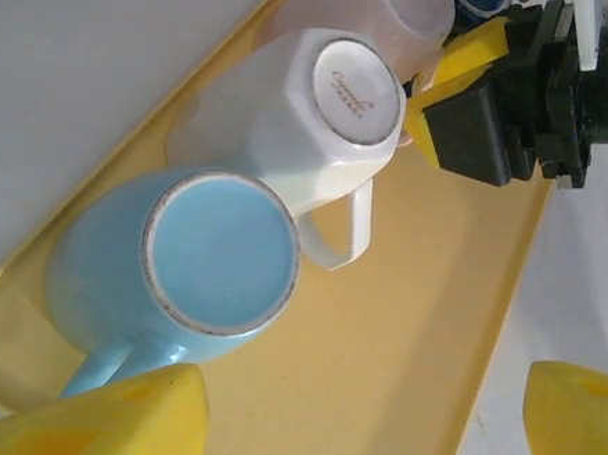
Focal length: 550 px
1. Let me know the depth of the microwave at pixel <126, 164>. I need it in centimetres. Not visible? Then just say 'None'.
None
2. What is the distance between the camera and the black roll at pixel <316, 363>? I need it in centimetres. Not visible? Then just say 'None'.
None
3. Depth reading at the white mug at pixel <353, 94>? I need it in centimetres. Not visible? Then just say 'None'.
22.2
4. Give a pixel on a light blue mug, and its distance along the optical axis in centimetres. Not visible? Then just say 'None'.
<216, 257>, 18.9 cm
